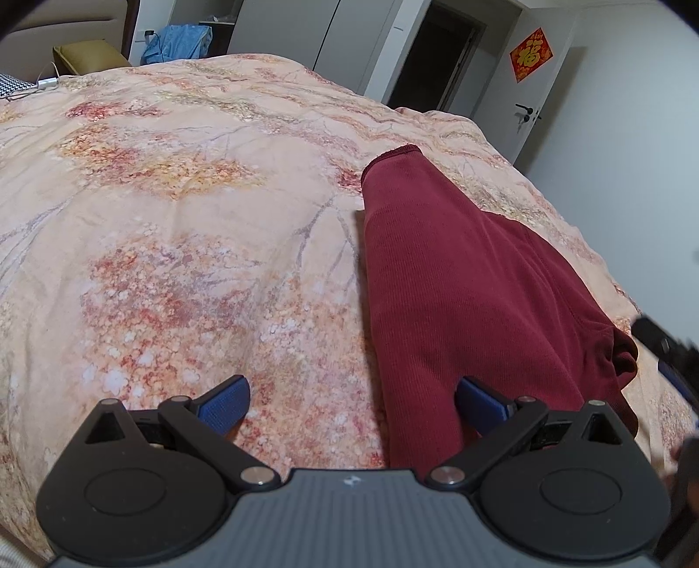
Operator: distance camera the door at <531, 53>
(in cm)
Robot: Looks like 163.7 cm.
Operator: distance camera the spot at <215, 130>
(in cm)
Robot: Looks like 37.6 cm.
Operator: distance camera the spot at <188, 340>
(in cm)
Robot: Looks like 14.5 cm.
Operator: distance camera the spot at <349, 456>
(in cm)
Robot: Looks like 13.1 cm.
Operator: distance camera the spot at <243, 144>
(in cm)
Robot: Looks like 36.3 cm.
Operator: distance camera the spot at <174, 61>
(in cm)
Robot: Looks like 90.7 cm.
